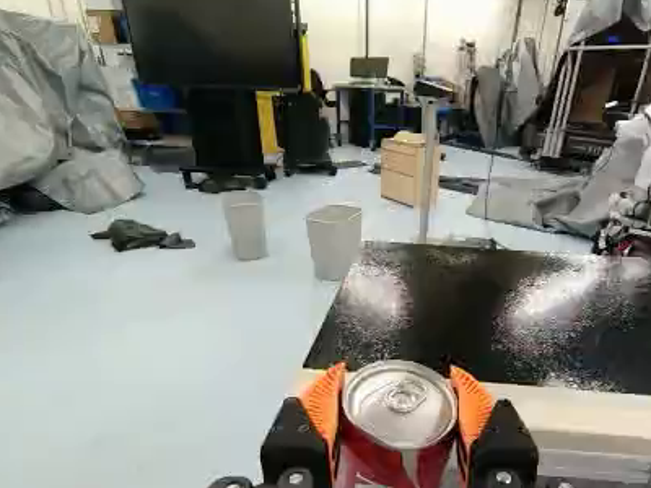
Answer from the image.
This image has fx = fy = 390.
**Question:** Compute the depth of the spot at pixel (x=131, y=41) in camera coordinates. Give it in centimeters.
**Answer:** Roughly 415.6 cm

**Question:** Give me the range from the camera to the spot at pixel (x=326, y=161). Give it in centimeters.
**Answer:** Roughly 527.3 cm

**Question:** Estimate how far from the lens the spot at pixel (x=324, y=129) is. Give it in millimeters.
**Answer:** Roughly 5125 mm

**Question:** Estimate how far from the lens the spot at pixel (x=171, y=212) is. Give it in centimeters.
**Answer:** Roughly 386.4 cm

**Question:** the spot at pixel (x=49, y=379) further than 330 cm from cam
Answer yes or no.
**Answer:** No

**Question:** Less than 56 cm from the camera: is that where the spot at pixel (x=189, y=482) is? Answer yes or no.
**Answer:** No

